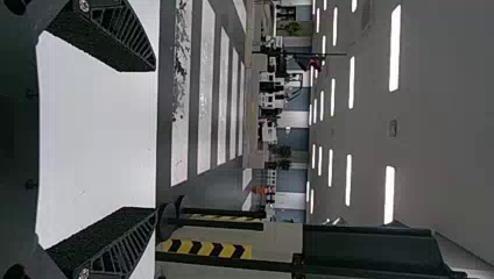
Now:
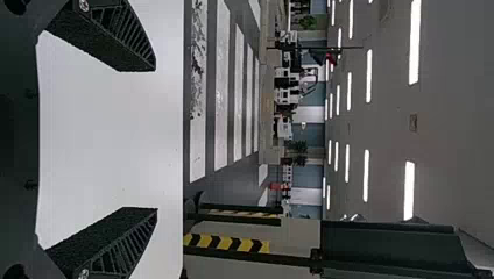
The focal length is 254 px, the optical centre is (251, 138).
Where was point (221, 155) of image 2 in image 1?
[205, 158]
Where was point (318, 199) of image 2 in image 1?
[302, 203]
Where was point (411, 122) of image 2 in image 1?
[391, 128]
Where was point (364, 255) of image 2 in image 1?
[345, 259]
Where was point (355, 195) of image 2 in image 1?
[338, 200]
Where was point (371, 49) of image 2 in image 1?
[353, 56]
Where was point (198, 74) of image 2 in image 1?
[181, 76]
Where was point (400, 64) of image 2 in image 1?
[381, 71]
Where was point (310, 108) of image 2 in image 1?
[295, 113]
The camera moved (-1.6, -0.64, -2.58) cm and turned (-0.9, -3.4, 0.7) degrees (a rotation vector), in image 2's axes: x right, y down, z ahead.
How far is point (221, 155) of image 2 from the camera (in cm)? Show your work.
Same point in image 1: (205, 158)
Lens distortion: small
With the camera's turn undone = (205, 158) rotated by (0.9, 3.4, -0.7) degrees = (221, 154)
Shift in y = 154 - 155 = -1 px, too small to triangulate
Depth ≈ 343.0 cm
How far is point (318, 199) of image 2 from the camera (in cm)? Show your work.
Same point in image 1: (302, 203)
Lens distortion: small
With the camera's turn undone = (302, 203) rotated by (0.9, 3.4, -0.7) degrees = (318, 199)
Shift in x = 318 - 318 = 0 px, too small to triangulate
Depth ≈ 1265.4 cm
